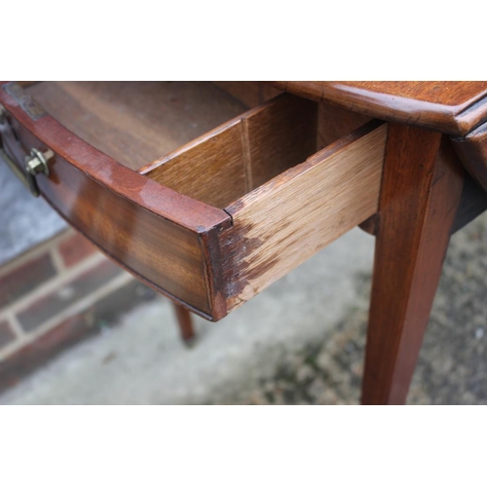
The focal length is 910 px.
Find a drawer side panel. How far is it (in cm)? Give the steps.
Pixel: (302, 212)
Edges: (224, 279), (386, 136)
Apparent size = sqrt((386 - 224)**2 + (279 - 136)**2) = 216 px
Real size ~ 20.0 cm
Distance = focal length * real size / apparent size = 910 * 20.0 / 216 = 84.3 cm
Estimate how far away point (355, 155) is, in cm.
85.5
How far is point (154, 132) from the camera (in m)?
1.004
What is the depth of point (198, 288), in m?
0.825
